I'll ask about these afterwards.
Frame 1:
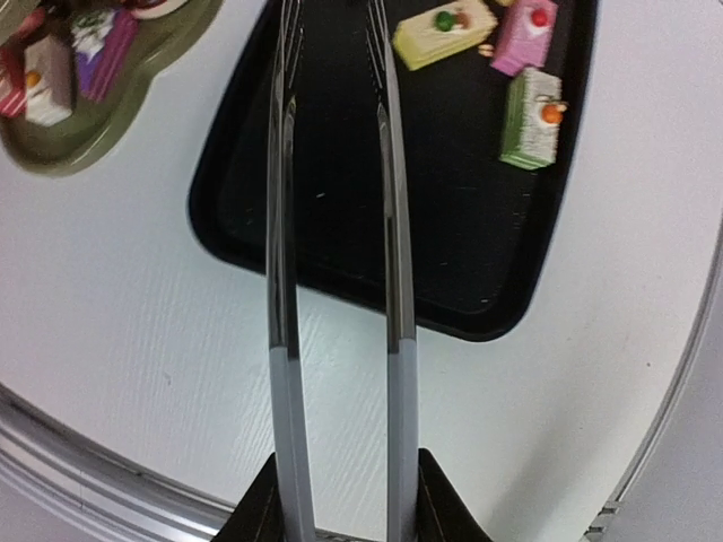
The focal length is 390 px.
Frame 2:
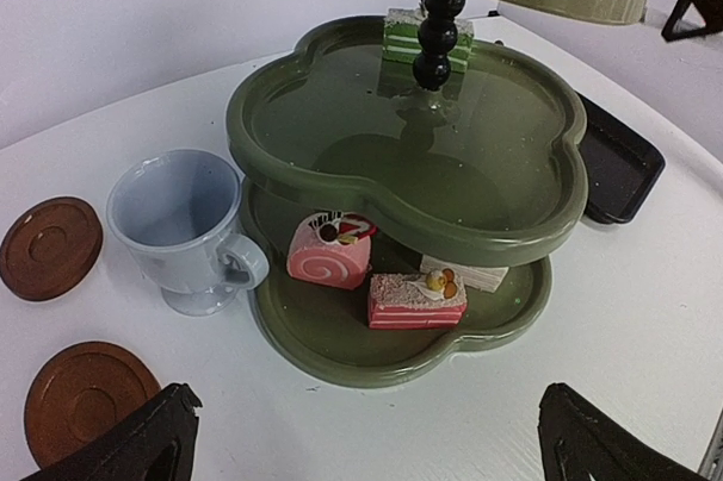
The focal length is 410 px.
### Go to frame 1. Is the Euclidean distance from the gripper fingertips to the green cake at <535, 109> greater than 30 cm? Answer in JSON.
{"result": false}

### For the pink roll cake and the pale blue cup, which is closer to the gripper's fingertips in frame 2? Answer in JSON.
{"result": "pink roll cake"}

